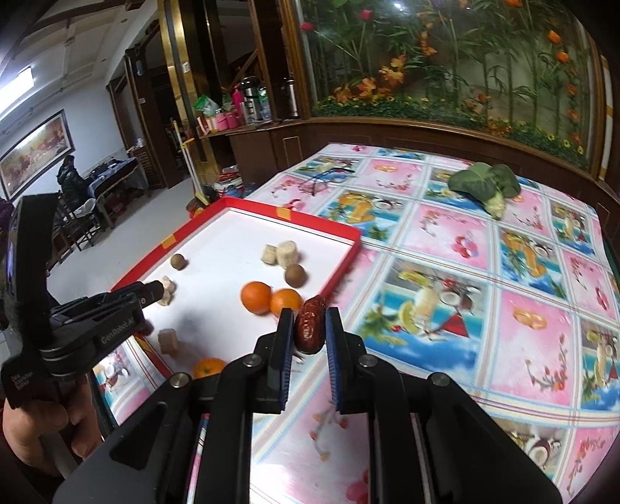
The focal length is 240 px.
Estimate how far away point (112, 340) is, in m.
0.096
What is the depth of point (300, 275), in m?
0.255
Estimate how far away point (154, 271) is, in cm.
31.0
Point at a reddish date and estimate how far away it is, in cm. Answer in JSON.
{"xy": [310, 317], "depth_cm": 11.0}
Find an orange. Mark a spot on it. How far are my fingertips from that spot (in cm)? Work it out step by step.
Where the fingertips would meet: at (309, 321), depth: about 12.9 cm
Orange: at (255, 293), depth: about 22.3 cm
Forward = object depth - fingertip depth = 22.3 - 12.9 = 9.4 cm
Right of the fingertips: about -5.1 cm
Down from the fingertips: about -0.1 cm
Straight-line distance = sqrt(forward^2 + right^2 + down^2) = sqrt(9.4^2 + (-5.1)^2 + (-0.1)^2) = 10.7 cm
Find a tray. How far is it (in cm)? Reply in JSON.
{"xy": [223, 244], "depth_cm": 33.8}
